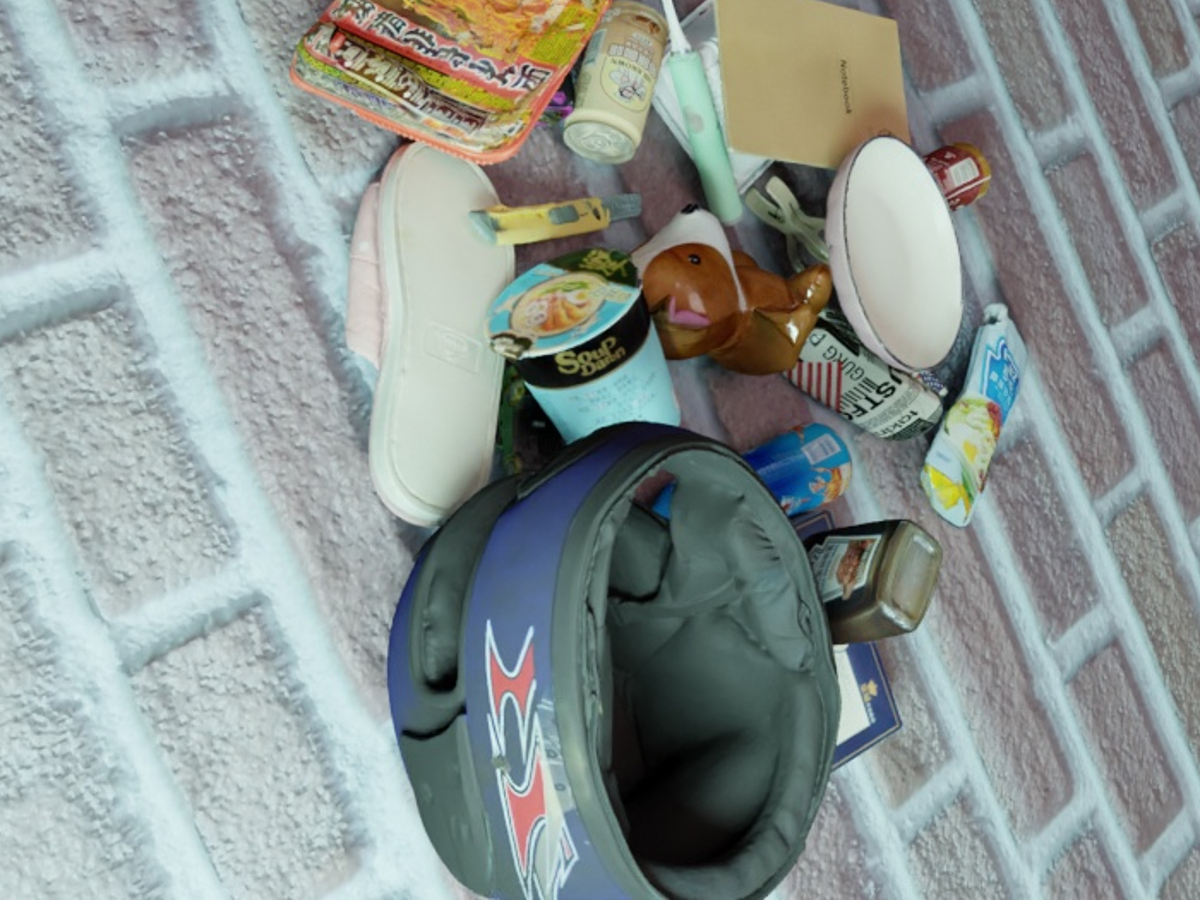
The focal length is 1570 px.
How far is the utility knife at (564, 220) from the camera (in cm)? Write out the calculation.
Edges: (473, 227), (641, 212)
True size across the line of sight ≈ 12.2 cm
Size in the image = √((641 − 473)² + (227 − 212)²) = 169 px
Distance = focal length × true size / size in the image = 1570 × 12.2 / 169 = 113.3 cm
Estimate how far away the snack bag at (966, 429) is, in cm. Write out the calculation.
Edges: (1008, 315), (936, 513)
True size across the line of sight ≈ 18.4 cm
Size in the image = √((1008 − 936)² + (513 − 315)²) = 211 px
Distance = focal length × true size / size in the image = 1570 × 18.4 / 211 = 136.9 cm
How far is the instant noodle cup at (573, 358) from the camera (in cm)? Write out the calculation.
Edges: (538, 263), (594, 432)
True size across the line of sight ≈ 11.8 cm
Size in the image = √((594 − 538)² + (432 − 263)²) = 178 px
Distance = focal length × true size / size in the image = 1570 × 11.8 / 178 = 104.1 cm
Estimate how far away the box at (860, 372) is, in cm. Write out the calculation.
Edges: (811, 331), (932, 430)
True size across the line of sight ≈ 12.9 cm
Size in the image = √((932 − 811)² + (430 − 331)²) = 156 px
Distance = focal length × true size / size in the image = 1570 × 12.9 / 156 = 129.8 cm
